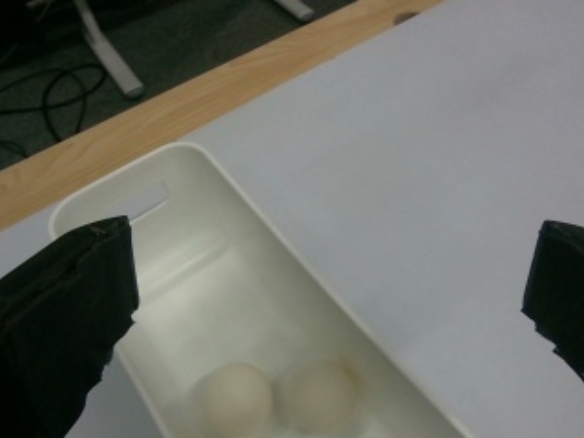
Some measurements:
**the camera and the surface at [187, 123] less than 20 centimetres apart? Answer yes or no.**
No.

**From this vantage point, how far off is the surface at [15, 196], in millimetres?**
Maybe 381 millimetres.

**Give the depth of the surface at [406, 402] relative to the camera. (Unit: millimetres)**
190 millimetres.

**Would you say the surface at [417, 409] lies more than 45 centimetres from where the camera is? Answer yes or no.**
No.

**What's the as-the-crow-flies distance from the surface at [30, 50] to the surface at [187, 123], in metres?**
roughly 1.630 metres

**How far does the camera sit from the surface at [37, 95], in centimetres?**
The surface at [37, 95] sits about 145.6 centimetres away.

